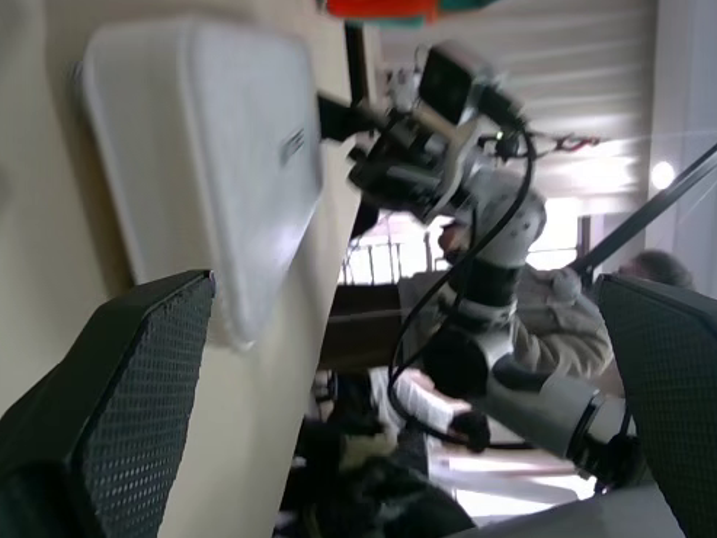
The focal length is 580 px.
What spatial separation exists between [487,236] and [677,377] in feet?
1.044

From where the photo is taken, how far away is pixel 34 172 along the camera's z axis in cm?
12.0

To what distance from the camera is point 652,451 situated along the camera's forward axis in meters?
0.087

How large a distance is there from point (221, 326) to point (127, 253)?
0.106 feet

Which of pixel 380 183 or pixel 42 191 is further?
pixel 380 183

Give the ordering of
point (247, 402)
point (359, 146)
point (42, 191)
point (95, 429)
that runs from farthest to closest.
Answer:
point (359, 146)
point (247, 402)
point (42, 191)
point (95, 429)

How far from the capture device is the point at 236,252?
156 millimetres

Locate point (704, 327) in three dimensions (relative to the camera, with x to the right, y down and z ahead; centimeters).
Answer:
(4.5, 0.8, 7.4)

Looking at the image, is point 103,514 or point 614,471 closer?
point 103,514

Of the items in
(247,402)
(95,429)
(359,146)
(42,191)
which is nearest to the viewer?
(95,429)

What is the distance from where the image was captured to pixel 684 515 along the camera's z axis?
0.257 ft

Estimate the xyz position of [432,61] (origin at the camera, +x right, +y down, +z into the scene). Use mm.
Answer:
(45, -128, 344)

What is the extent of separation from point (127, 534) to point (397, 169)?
27.7 cm

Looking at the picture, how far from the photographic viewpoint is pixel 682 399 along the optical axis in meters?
0.078

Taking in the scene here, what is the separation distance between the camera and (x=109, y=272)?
0.489 ft

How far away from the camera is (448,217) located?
1.291 feet

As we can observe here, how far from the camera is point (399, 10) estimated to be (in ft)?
1.714

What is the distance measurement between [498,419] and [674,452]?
0.421m

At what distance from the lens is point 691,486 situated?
0.076m

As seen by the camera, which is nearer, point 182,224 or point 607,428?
point 182,224

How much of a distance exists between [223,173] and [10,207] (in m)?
0.050

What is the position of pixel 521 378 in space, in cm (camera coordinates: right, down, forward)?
(13.3, 8.9, 46.6)

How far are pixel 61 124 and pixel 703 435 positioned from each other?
13.8 cm
